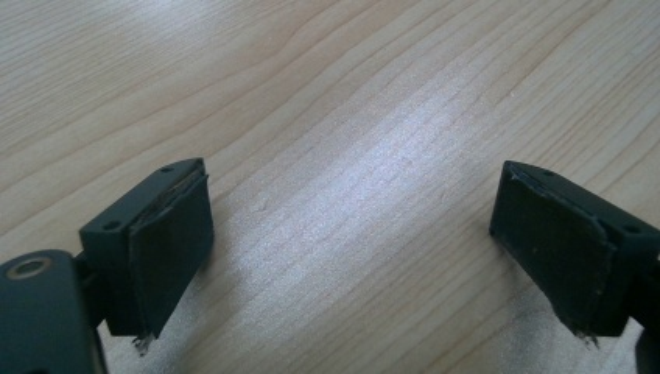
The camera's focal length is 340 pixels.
### What's the depth of the spot at (419, 203) in this frame in centimetres?
10.8cm

### What's the depth of the spot at (226, 187) in this frame in centimetres?
10.8cm

### What's the depth of the spot at (277, 53) in this frame in centimetres?
13.0cm

### What's the depth of the spot at (422, 295) in this frame in centimetres?
9.7cm

### What's the depth of the spot at (361, 321) in this frame in centimetres?
9.3cm

